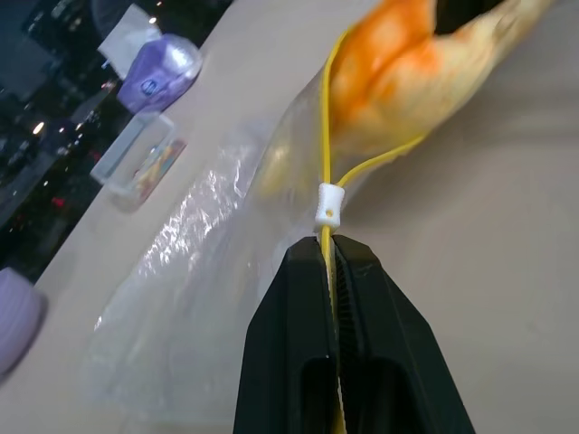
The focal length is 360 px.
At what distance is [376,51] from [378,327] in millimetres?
98

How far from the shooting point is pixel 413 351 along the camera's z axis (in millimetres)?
62

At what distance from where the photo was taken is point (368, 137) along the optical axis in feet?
0.434

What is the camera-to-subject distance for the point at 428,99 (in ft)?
0.385

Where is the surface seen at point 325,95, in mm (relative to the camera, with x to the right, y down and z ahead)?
(13, -44, 127)

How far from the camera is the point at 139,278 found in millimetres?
291

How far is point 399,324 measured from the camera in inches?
2.57

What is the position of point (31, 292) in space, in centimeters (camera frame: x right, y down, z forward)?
(-27.1, 7.7, 37.3)

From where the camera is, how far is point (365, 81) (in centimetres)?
12.5

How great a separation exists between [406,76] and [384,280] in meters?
0.075

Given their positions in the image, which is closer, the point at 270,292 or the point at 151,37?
the point at 270,292

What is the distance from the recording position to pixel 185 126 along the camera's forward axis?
1.476ft

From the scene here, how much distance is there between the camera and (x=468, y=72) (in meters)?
0.116

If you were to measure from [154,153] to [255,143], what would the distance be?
196 mm

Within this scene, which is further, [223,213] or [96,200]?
[96,200]

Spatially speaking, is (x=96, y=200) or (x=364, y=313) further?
(x=96, y=200)
